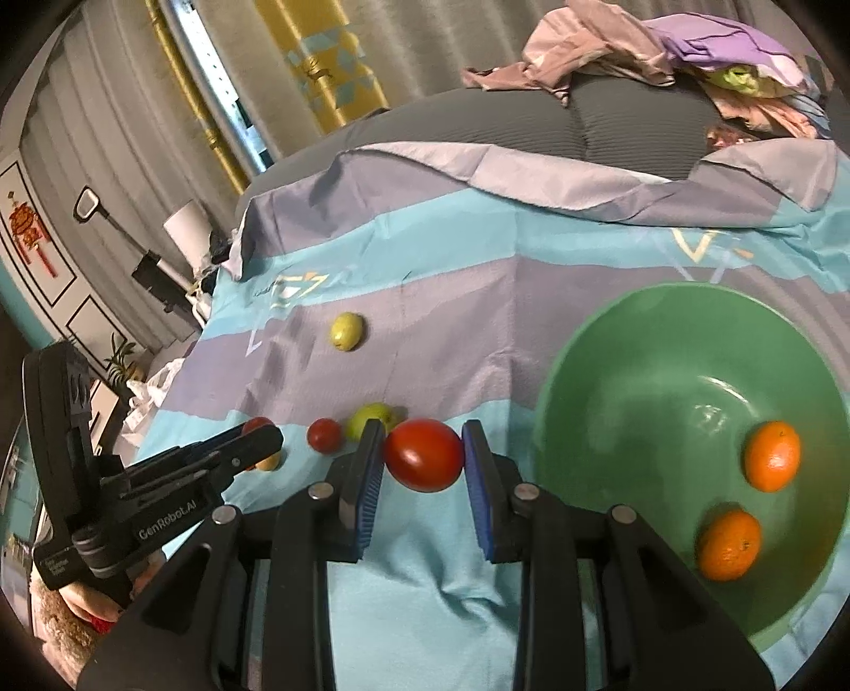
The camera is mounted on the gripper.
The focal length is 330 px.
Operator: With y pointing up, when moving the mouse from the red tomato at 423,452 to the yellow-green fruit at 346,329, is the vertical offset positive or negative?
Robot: positive
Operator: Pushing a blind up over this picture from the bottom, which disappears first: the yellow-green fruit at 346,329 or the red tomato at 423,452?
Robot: the red tomato
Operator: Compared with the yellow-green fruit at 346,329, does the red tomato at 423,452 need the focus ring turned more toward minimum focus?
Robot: yes
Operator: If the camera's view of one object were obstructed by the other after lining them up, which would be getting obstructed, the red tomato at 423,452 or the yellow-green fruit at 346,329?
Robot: the yellow-green fruit
